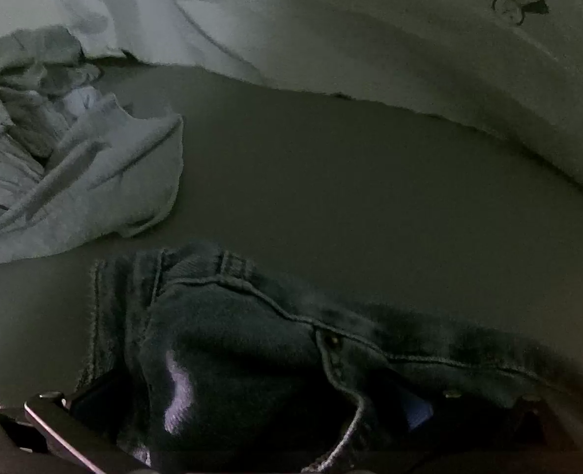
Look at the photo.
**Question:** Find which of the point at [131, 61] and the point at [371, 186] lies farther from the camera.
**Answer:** The point at [131, 61].

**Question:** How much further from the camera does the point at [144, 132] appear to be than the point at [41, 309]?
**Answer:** 115mm.

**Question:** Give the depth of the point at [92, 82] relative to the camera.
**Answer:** 389mm.

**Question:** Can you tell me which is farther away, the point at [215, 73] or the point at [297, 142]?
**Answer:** The point at [215, 73].

